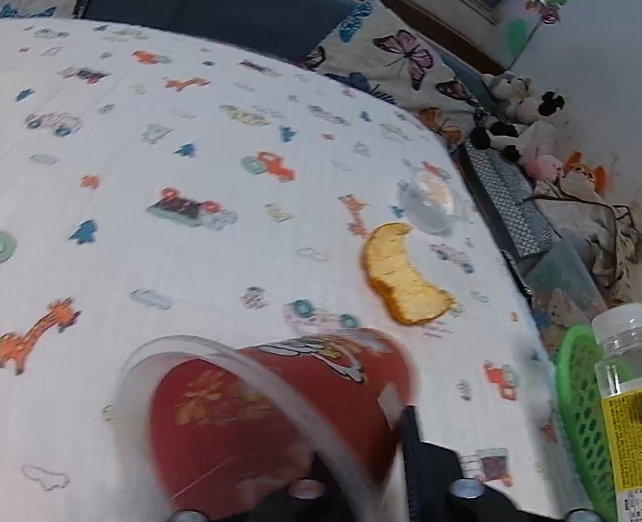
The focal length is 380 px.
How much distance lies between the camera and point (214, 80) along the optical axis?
0.362m

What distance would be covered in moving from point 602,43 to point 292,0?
3.729 ft

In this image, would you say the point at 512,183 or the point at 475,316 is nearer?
the point at 475,316

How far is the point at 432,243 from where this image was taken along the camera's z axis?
1.127ft

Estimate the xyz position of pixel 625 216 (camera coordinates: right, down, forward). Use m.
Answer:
(0.873, -0.173, 0.854)

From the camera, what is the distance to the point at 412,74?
3.482ft

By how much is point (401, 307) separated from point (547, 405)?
0.558 ft

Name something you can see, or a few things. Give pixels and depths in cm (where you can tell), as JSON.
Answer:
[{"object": "tipped red cup", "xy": [264, 414]}, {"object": "tablecloth", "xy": [134, 178], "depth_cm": 23.1}]

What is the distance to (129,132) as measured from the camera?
10.16 inches

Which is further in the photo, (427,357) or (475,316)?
(475,316)

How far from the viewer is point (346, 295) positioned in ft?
0.815

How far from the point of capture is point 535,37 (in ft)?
4.242

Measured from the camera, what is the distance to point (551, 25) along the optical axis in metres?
1.187

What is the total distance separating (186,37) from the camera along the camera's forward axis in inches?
16.28

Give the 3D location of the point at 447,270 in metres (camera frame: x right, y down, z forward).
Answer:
(0.112, 0.007, 0.326)

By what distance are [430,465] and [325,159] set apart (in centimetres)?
30.8

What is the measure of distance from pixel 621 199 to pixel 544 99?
44.3 centimetres
